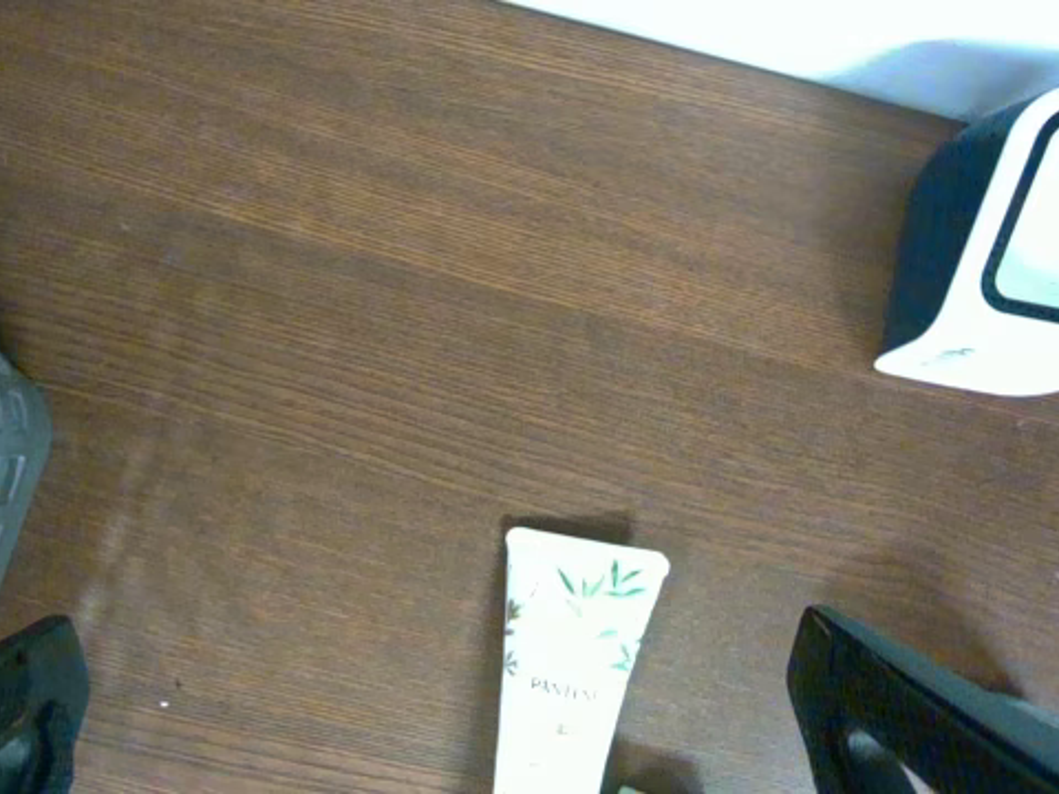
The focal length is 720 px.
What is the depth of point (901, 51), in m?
0.34
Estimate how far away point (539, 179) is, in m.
0.37
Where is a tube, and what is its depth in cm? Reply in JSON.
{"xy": [581, 583], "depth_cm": 33.5}
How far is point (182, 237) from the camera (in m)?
0.36
